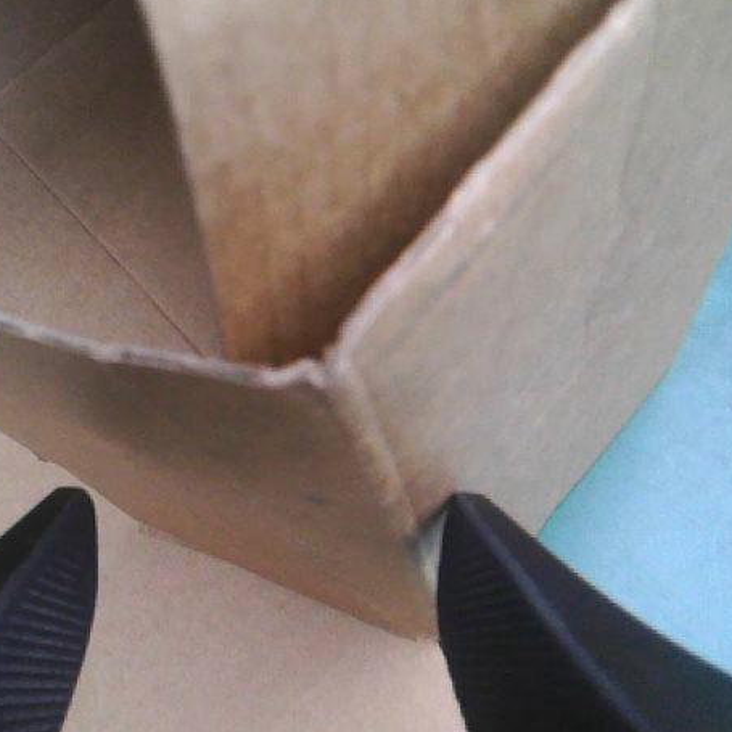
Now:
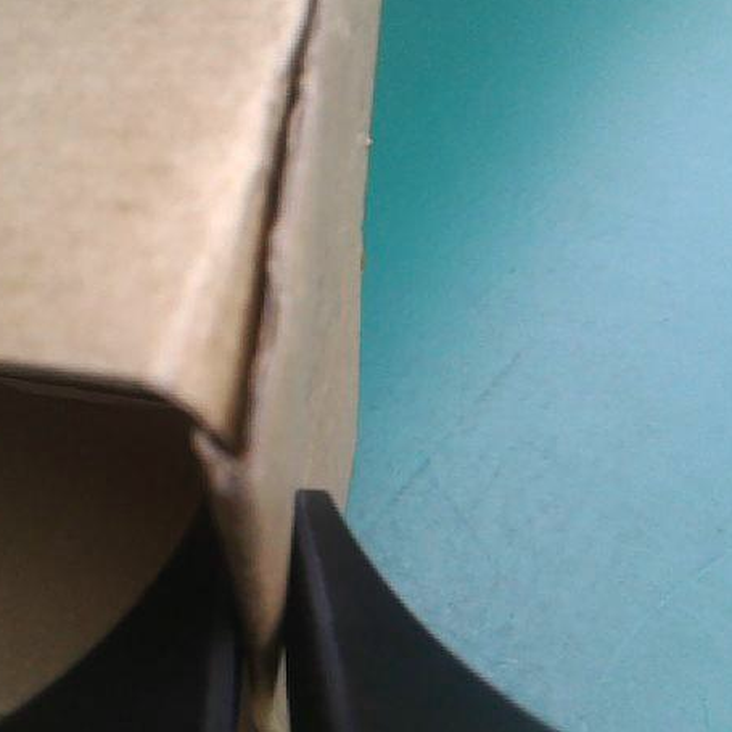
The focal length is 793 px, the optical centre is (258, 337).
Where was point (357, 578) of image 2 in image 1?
on the gripper
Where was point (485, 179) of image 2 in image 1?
out of view
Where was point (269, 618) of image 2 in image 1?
on the gripper
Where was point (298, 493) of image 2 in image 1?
on the gripper
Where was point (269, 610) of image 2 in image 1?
on the gripper
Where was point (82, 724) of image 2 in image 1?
on the gripper
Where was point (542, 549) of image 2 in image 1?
out of view
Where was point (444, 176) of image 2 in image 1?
out of view
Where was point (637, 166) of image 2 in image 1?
out of view
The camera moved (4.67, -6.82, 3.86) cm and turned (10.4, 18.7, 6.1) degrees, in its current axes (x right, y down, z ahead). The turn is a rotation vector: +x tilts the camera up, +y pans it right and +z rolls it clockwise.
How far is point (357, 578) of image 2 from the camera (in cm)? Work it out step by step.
Same point in image 1: it moves with the camera, so can't triangulate
Depth ≈ 9.2 cm
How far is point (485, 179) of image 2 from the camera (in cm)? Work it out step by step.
Same point in image 1: out of view, so can't triangulate
Depth ≈ 32.6 cm
